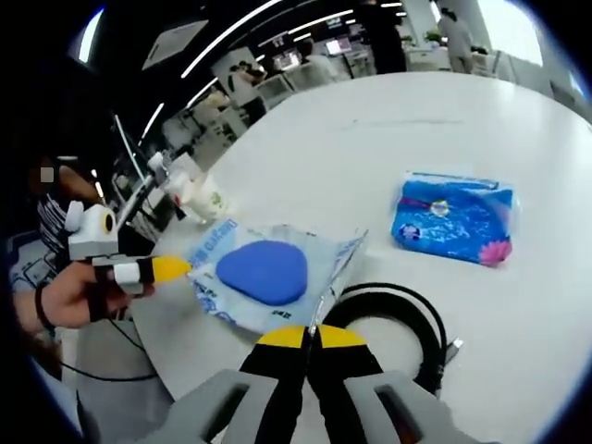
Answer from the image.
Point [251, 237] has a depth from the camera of 23.6 cm.
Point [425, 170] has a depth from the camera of 21.4 cm.
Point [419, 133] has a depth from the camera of 26.5 cm.
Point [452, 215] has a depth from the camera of 15.6 cm.
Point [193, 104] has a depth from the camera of 358.6 cm.
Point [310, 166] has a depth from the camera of 32.7 cm.
